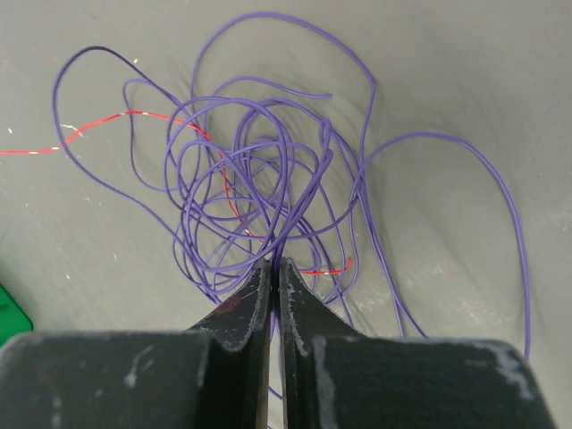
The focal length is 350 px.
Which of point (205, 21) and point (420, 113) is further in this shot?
point (205, 21)

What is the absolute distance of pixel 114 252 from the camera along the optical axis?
348 millimetres

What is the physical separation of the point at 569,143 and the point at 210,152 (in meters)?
0.20

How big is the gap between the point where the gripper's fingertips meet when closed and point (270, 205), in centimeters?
8.2

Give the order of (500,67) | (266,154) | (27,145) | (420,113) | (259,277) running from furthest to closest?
(27,145), (266,154), (420,113), (500,67), (259,277)

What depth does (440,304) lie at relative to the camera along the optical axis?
189mm

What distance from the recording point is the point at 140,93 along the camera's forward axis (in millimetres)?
279

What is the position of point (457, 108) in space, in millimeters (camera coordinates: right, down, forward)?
(82, -52, 166)

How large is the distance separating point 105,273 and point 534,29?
1.287 feet

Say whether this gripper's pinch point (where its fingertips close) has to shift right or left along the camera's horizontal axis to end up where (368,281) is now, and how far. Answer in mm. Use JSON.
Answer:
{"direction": "right", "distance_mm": 53}

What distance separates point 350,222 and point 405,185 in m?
0.04

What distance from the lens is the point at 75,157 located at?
1.147 feet

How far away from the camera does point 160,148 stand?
280 mm

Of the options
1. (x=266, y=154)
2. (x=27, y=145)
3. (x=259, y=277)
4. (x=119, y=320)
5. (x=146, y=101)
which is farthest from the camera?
(x=27, y=145)

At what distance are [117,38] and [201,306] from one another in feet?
0.75

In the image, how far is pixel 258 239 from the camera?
239 millimetres

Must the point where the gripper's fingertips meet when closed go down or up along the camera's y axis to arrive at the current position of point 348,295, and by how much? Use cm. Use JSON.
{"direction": "down", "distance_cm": 2.8}

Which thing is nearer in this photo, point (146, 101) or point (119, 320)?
point (146, 101)

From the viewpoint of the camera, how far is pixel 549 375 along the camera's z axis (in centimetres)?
16.9

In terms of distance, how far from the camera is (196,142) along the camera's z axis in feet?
0.80

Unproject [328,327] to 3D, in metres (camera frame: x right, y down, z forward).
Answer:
(0.010, 0.025, 0.079)

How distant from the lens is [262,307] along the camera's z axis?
0.303 feet

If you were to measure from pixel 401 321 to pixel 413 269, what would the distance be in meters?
0.03

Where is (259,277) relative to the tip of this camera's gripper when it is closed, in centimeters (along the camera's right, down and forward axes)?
(-0.5, 0.0, -3.2)

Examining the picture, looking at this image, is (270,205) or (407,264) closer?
(407,264)

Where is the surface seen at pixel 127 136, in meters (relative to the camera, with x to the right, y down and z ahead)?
(-0.136, -0.070, 0.299)

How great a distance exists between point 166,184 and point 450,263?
0.21 m
